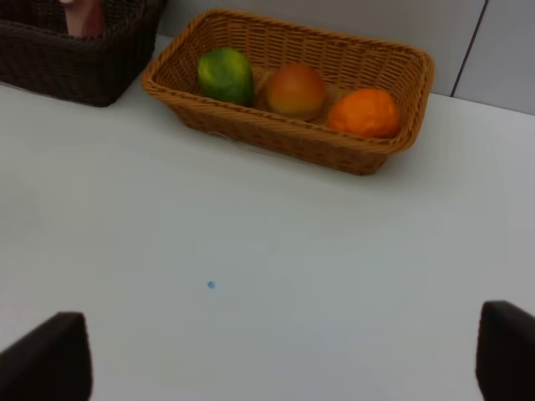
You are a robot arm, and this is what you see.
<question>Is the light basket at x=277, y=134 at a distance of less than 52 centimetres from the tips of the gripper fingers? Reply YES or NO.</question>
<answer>YES</answer>
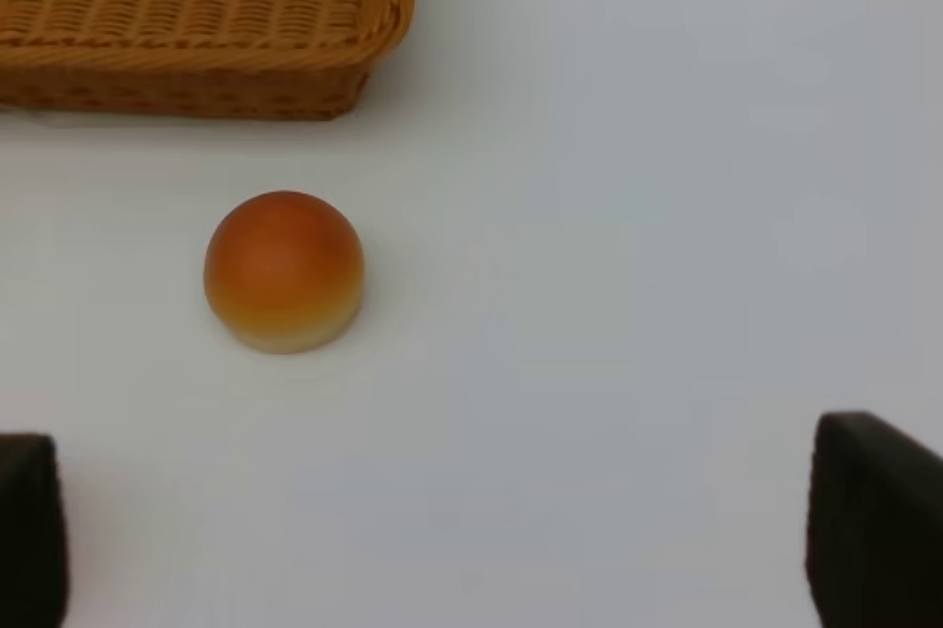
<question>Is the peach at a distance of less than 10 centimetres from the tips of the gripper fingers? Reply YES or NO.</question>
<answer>NO</answer>
